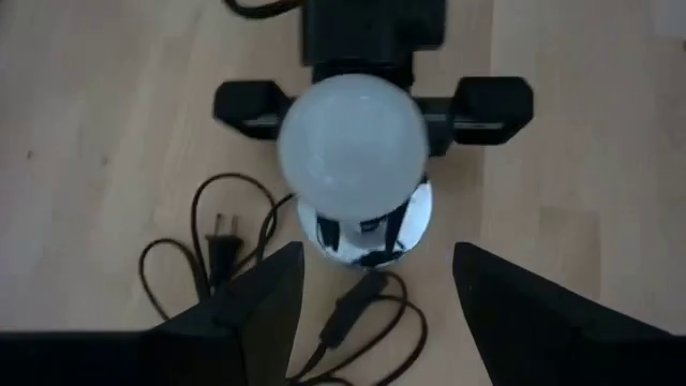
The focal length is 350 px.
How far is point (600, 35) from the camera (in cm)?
29.5
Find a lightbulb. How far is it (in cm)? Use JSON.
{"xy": [354, 140], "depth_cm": 12.1}
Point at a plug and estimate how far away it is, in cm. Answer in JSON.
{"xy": [225, 242], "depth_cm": 26.9}
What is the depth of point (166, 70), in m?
0.317
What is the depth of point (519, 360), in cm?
7.4
